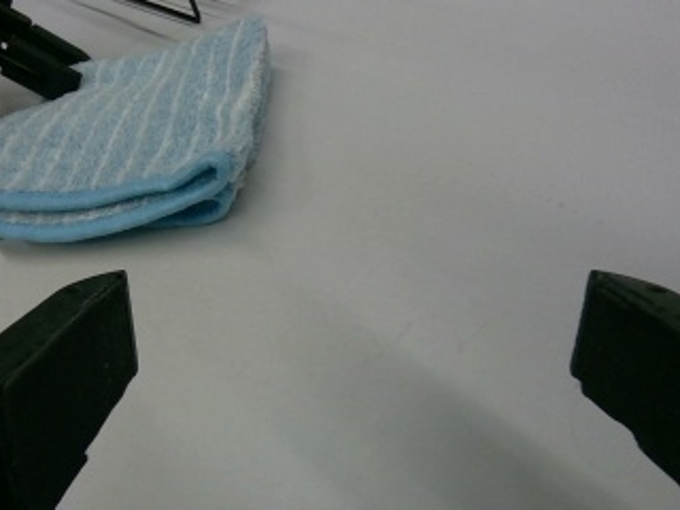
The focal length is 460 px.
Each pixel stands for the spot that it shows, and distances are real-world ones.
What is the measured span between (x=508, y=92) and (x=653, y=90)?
0.201 ft

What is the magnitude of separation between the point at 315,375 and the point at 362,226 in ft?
0.22

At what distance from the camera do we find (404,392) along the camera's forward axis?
0.479 ft

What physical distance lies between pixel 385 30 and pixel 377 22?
13 mm

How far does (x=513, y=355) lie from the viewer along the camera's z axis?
14.9 centimetres

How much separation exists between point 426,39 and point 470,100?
0.224 ft

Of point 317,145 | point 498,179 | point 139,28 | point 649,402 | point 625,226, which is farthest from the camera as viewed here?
point 139,28

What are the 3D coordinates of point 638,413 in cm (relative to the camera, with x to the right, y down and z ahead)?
(5.0, 2.7, 8.1)

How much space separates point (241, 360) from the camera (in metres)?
0.16

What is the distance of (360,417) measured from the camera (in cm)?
14.3

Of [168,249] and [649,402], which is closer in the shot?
[649,402]

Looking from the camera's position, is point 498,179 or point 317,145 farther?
point 317,145

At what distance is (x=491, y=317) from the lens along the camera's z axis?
158 millimetres

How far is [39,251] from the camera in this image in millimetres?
209

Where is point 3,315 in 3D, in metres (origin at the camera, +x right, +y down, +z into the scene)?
(-0.145, 0.026, 0.188)

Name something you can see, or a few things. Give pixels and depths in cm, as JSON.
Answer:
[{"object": "cloth", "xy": [126, 139], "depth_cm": 21.4}]

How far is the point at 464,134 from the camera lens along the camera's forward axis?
0.716ft

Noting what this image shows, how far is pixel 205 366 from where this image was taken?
0.16 m
